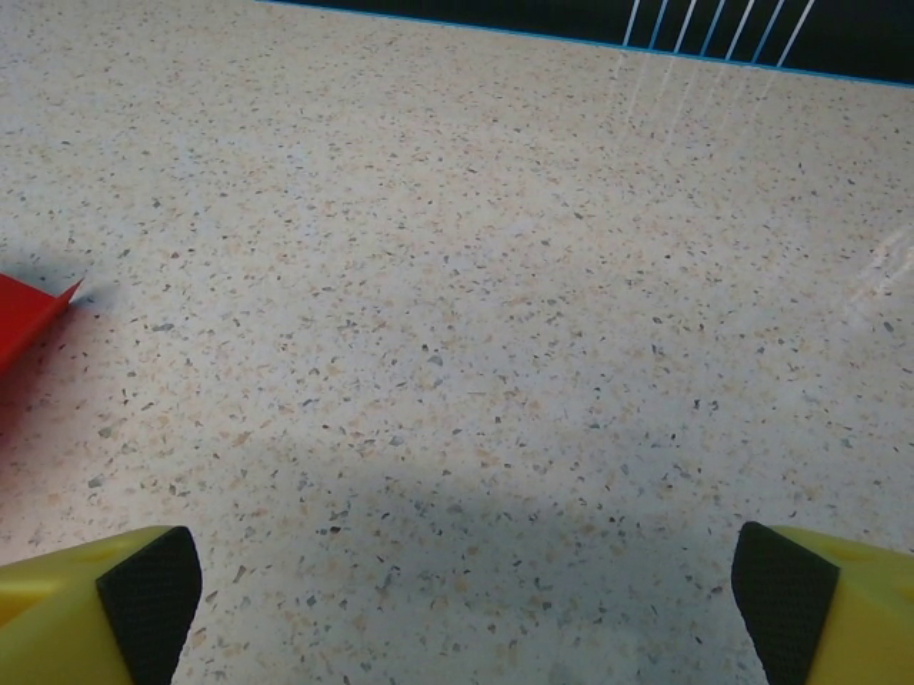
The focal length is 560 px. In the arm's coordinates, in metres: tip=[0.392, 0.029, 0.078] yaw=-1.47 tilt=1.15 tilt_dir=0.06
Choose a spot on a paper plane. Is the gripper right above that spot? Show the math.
Paper plane: at (32, 326)
Spot straight below the gripper: (446, 646)
Gap right in the picture ~ -0.142 m
Gap up in the picture ~ 0.093 m
Picture right, in the arm's axes = (cos(yaw), sin(yaw)) = (cos(-1.47), sin(-1.47)) = (0.101, -0.995)
Picture up, in the arm's axes = (-sin(yaw), cos(yaw)) = (0.995, 0.101)
Move = gap right * picture right + gap up * picture up = -0.142 * (0.101, -0.995) + 0.093 * (0.995, 0.101) = (0.078, 0.151) m
Goal = tip + move = (0.392, 0.029) + (0.078, 0.151) = (0.470, 0.180) m
Distance to move = sqrt(0.078**2 + 0.151**2) = 0.170 m
Lined up (within 0.02 m)? 0.170 >= 0.02, so no
